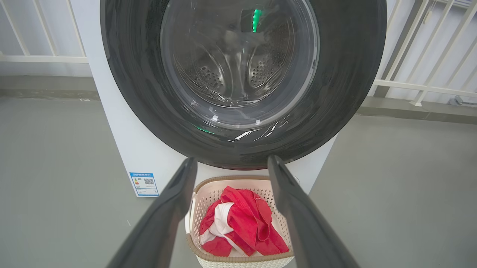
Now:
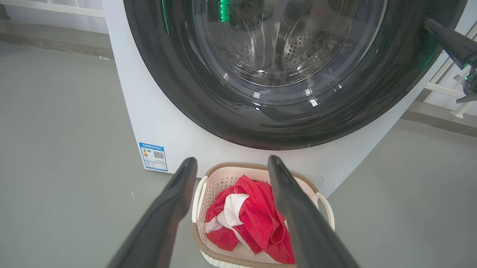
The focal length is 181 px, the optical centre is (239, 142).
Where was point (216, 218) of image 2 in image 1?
[208, 230]
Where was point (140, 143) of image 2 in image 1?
[130, 173]
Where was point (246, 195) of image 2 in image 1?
[232, 203]
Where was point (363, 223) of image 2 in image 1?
[345, 213]
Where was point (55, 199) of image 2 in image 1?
[53, 239]
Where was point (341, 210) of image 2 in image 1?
[324, 205]
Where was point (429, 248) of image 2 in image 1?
[409, 226]
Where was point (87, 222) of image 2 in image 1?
[87, 255]
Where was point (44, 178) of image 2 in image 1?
[40, 220]
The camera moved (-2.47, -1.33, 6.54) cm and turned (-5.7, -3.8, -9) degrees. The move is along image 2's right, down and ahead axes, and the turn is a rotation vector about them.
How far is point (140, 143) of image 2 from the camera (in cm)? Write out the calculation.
Same point in image 1: (130, 173)
Lens distortion: small
Corrected for the turn = (130, 173) rotated by (5.7, 3.8, 9) degrees = (144, 138)
Shift in y = 138 - 143 = -5 px, too small to triangulate
Depth by eye ≈ 48.1 cm
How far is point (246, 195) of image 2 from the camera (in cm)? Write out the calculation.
Same point in image 1: (232, 203)
Lens distortion: small
Corrected for the turn = (232, 203) rotated by (5.7, 3.8, 9) degrees = (236, 183)
Shift in y = 183 - 195 = -12 px
Pixels from centre = 183 - 142 = 41 px
Depth = (focal length * move down - pixels from centre * move ahead) / shift = (181 * (-1.33) - 41 * 6.54) / (-12) = (-240.73 - 268.14) / (-12) = -508.87 / (-12) = 42.4 cm
